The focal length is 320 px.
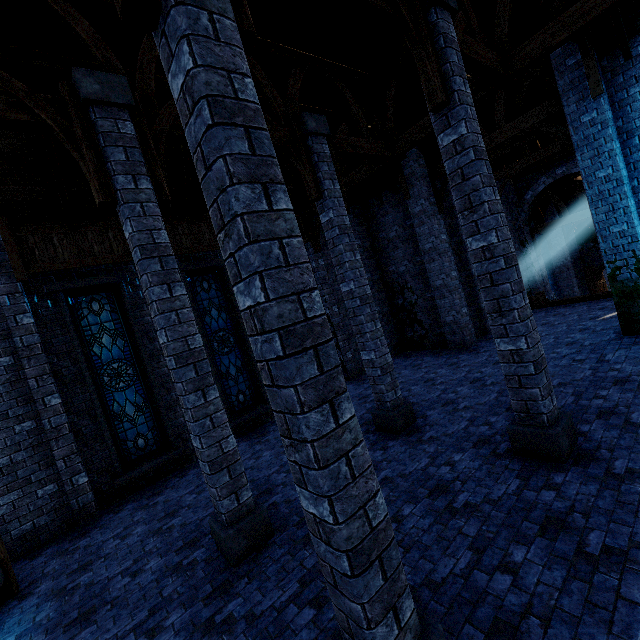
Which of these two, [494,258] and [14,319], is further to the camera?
[14,319]

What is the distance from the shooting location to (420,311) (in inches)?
547

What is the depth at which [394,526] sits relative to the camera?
4453 millimetres

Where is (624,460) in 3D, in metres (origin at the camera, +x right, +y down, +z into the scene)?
(4.18, 1.93, 4.39)

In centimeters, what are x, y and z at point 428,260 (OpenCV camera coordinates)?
(430, -236, 1267)

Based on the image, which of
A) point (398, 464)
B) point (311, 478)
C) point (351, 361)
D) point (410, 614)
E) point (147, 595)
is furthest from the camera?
point (351, 361)

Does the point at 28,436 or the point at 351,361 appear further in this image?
the point at 351,361

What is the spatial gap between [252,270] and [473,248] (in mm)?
4005

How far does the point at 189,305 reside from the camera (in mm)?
4840

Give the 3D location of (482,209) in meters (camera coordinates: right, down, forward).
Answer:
(2.38, -1.62, 4.69)

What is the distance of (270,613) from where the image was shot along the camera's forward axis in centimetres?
370

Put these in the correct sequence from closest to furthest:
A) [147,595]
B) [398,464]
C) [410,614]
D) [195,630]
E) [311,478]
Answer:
[311,478]
[410,614]
[195,630]
[147,595]
[398,464]

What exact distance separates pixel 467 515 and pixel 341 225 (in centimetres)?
567

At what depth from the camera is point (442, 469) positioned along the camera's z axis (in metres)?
5.40

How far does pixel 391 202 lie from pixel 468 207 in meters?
9.40

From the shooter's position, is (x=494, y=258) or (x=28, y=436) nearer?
(x=494, y=258)

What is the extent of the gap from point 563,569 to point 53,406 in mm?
9506

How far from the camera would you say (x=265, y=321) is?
87.6 inches

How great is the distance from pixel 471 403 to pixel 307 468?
21.2 feet

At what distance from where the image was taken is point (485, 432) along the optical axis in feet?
20.1

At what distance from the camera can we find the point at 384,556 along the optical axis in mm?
2406

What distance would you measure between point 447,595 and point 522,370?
312cm

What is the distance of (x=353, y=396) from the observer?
423 inches
